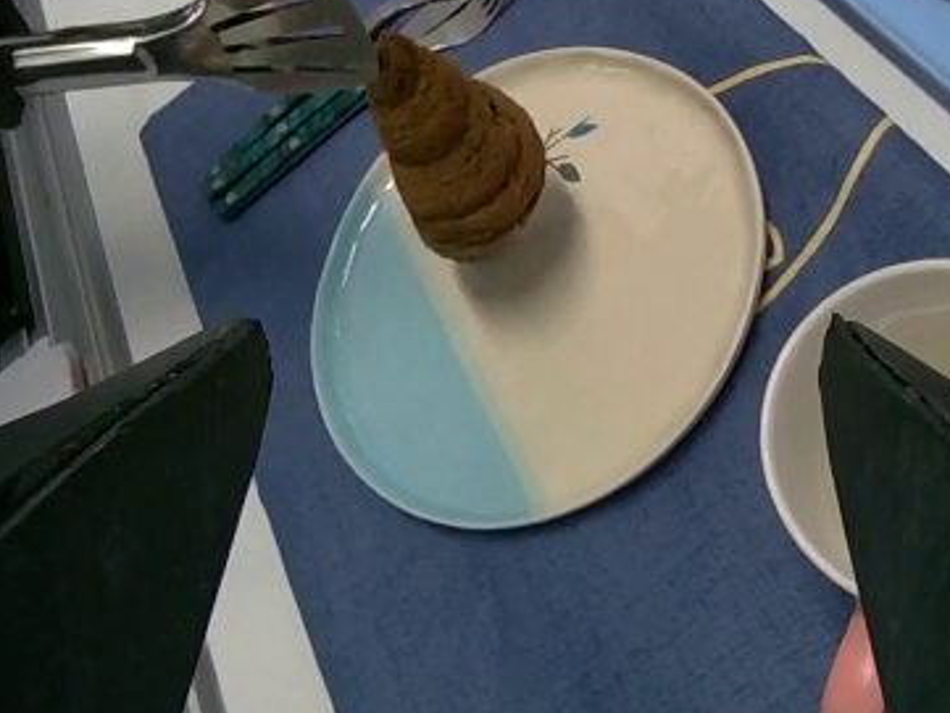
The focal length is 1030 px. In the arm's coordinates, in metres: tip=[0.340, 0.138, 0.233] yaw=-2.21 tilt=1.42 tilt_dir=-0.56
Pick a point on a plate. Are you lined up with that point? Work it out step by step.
Plate: pixel (640, 280)
Spot straight below the gripper: (778, 520)
Gap right in the image ~ -0.073 m
Gap up in the image ~ 0.119 m
Image right, in the arm's axes = (cos(yaw), sin(yaw)) = (cos(-2.21), sin(-2.21)) = (-0.597, -0.803)
Image up, in the arm's axes = (-sin(yaw), cos(yaw)) = (0.803, -0.597)
Move = gap right * image right + gap up * image up = -0.073 * (-0.597, -0.803) + 0.119 * (0.803, -0.597) = (0.139, -0.012) m
New position = tip + move = (0.340, 0.138) + (0.139, -0.012) = (0.479, 0.126) m
Distance to move = sqrt(0.139**2 + (-0.012)**2) = 0.140 m
Lined up (within 0.02 m)? 0.140 >= 0.02, so no
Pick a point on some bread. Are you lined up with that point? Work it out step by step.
Bread: pixel (456, 148)
Spot straight below the gripper: (778, 520)
Gap right in the image ~ -0.113 m
Gap up in the image ~ 0.147 m
Image right, in the arm's axes = (cos(yaw), sin(yaw)) = (cos(-2.21), sin(-2.21)) = (-0.597, -0.803)
Image up, in the arm's axes = (-sin(yaw), cos(yaw)) = (0.803, -0.597)
Move = gap right * image right + gap up * image up = -0.113 * (-0.597, -0.803) + 0.147 * (0.803, -0.597) = (0.186, 0.003) m
New position = tip + move = (0.340, 0.138) + (0.186, 0.003) = (0.526, 0.141) m
Distance to move = sqrt(0.186**2 + 0.003**2) = 0.186 m
Lined up (within 0.02 m)? 0.186 >= 0.02, so no
